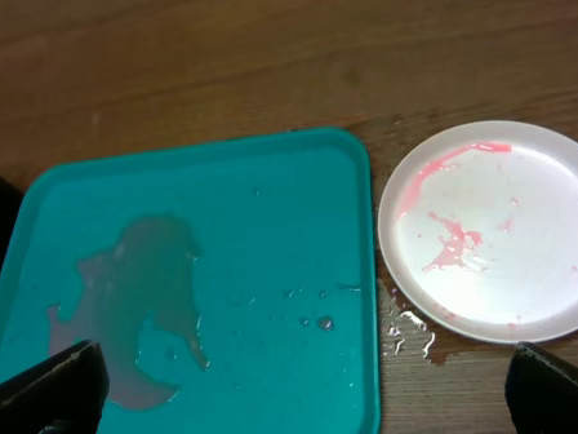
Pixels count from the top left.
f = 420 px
| farthest of the spot at pixel (149, 91) and the spot at pixel (468, 196) | The spot at pixel (149, 91) |
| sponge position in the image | No sponge in view |
